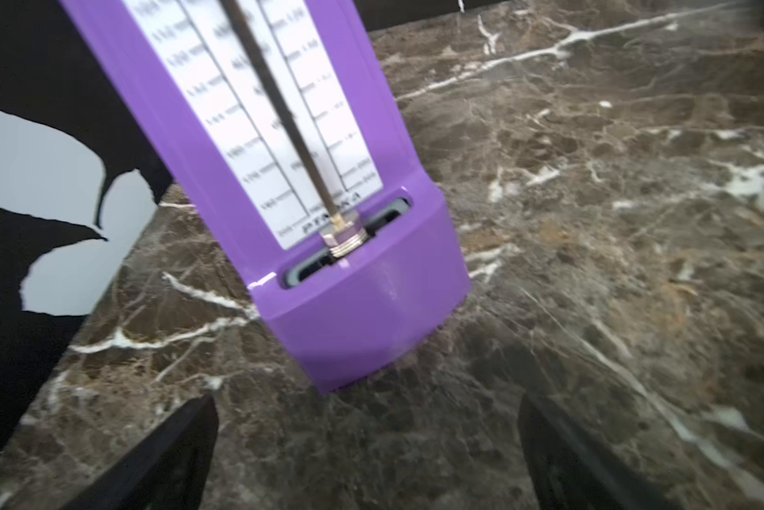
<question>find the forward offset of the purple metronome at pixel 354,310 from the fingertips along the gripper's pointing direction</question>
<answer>Looks like 3.3 cm.</answer>
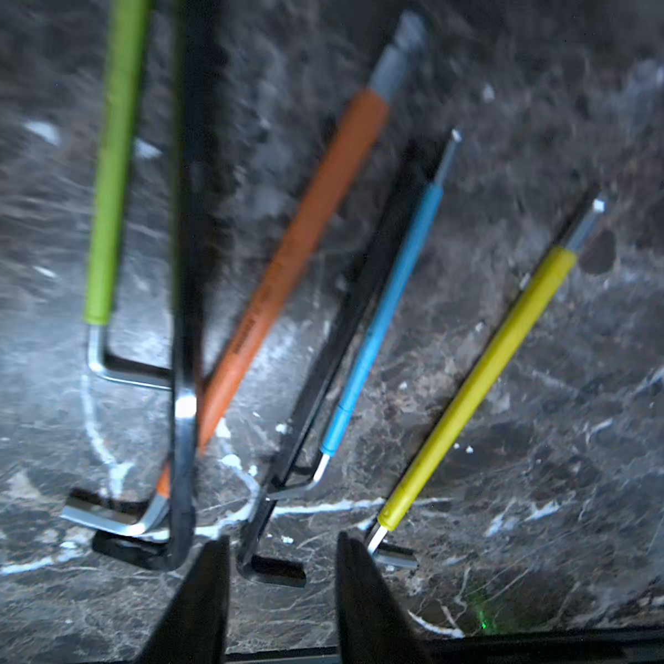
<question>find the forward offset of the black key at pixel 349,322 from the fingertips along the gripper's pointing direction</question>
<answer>Looks like 6.4 cm.</answer>
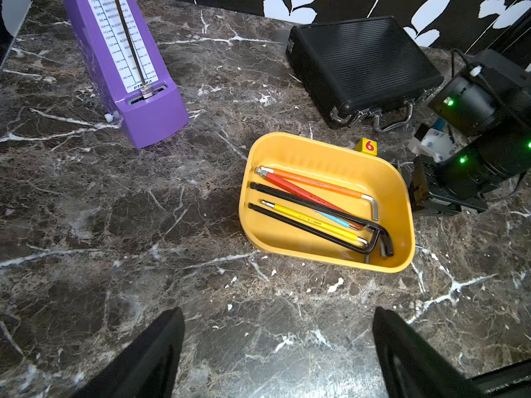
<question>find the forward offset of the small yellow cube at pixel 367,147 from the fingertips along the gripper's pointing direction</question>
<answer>Looks like 32.8 cm.</answer>
